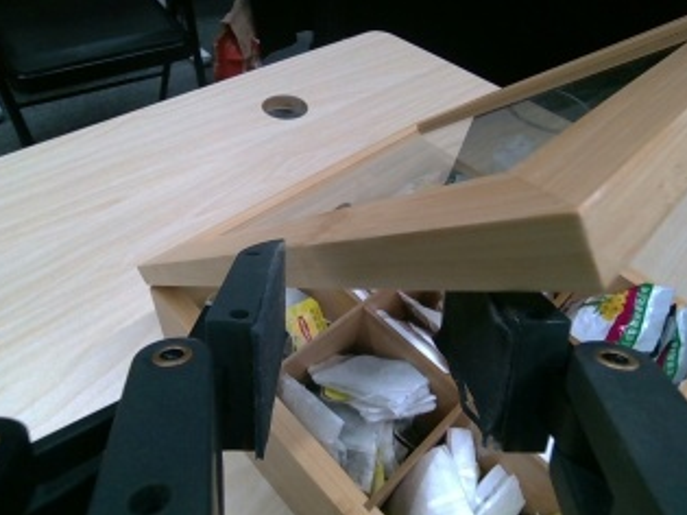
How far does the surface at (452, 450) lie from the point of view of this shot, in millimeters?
218 mm, roughly.
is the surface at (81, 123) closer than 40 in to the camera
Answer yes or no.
No
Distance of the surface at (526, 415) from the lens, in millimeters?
It's 75 mm away.
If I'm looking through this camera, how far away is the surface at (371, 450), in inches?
I'd estimate 8.5 in.
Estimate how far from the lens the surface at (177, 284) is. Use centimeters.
About 22.9 cm.
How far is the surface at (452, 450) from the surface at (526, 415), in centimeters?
~15.7 cm
